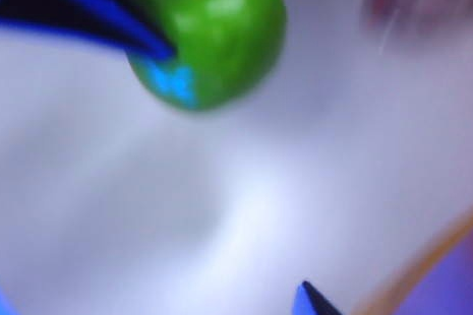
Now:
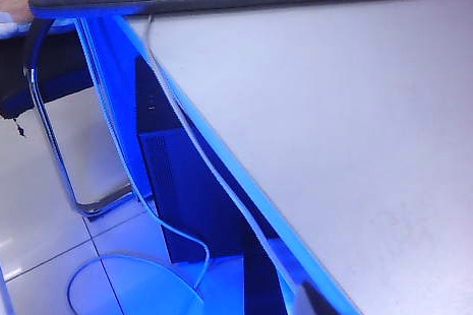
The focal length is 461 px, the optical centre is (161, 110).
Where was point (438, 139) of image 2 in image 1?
[192, 190]
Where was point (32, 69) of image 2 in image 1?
out of view
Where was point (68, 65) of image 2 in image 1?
out of view
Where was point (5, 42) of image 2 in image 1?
out of view
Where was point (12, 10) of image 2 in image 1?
out of view
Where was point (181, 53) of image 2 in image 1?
out of view
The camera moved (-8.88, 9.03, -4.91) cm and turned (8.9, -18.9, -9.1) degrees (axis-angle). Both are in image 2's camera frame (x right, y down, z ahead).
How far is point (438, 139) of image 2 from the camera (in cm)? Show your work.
Same point in image 1: (192, 190)
Lens distortion: small
Without the rotation = (192, 190) rotated by (-8.9, 18.9, 9.1) degrees = (337, 294)
Disparity in y = 294 - 139 = 155 px
Pixels from centre = 294 - 110 = 184 px
Depth = (focal length × move down - pixels from centre × move ahead) / disparity = (461 × 9.03 - 184 × (-4.91)) / 155 = (4162.83 - (-903.44)) / 155 = 5066.27 / 155 = 32.7 cm
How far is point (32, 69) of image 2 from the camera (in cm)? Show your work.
Same point in image 1: out of view, so can't triangulate
Depth by eye ≈ 89.3 cm
